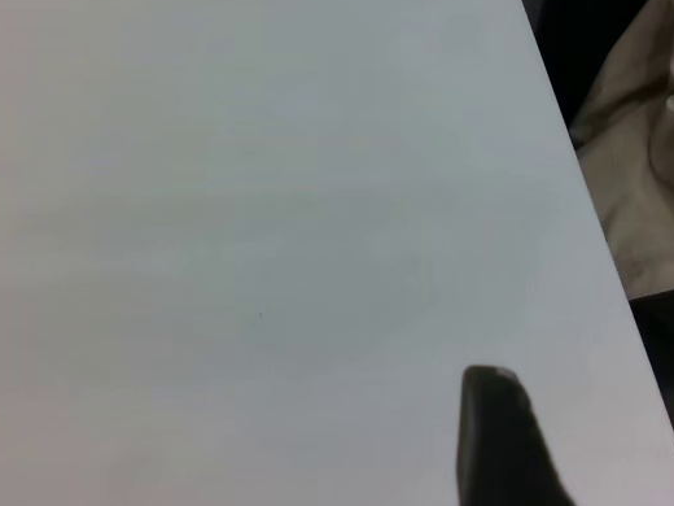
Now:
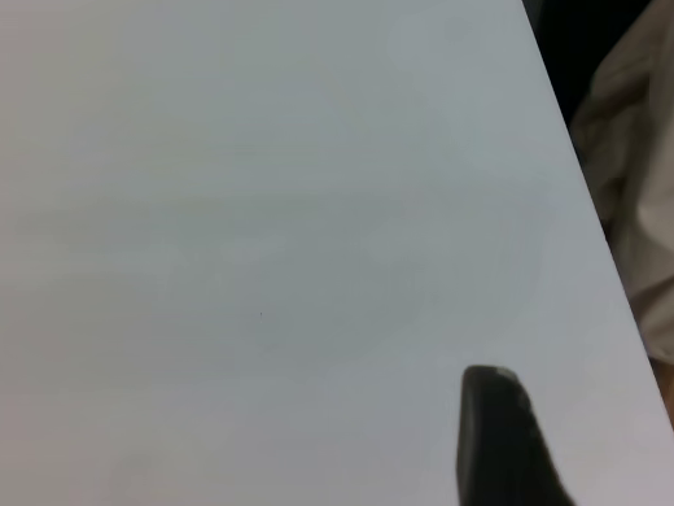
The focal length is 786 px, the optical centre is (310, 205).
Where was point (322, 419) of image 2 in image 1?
[321, 420]
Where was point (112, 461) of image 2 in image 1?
[112, 462]
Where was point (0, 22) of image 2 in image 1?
[0, 24]
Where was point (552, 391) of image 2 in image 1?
[552, 391]
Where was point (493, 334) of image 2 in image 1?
[492, 334]
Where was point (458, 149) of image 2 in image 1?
[457, 150]
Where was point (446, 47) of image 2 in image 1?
[445, 48]
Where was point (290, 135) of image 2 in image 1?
[290, 136]
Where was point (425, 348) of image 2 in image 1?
[425, 348]
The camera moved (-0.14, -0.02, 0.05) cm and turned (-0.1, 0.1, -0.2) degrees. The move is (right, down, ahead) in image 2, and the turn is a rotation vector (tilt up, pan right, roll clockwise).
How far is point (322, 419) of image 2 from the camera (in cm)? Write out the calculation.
Same point in image 1: (321, 420)
Lens distortion: small
With the camera's turn undone = (321, 420) rotated by (0.1, -0.1, 0.2) degrees = (319, 419)
Parallax in x = 319 - 322 = -3 px, too small to triangulate
Depth by eye ≈ 47.8 cm
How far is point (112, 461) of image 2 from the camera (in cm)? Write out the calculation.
Same point in image 1: (112, 462)
Lens distortion: small
With the camera's turn undone = (112, 462) rotated by (0.1, -0.1, 0.2) degrees = (110, 460)
Parallax in x = 110 - 112 = -2 px, too small to triangulate
Depth by eye ≈ 45.9 cm
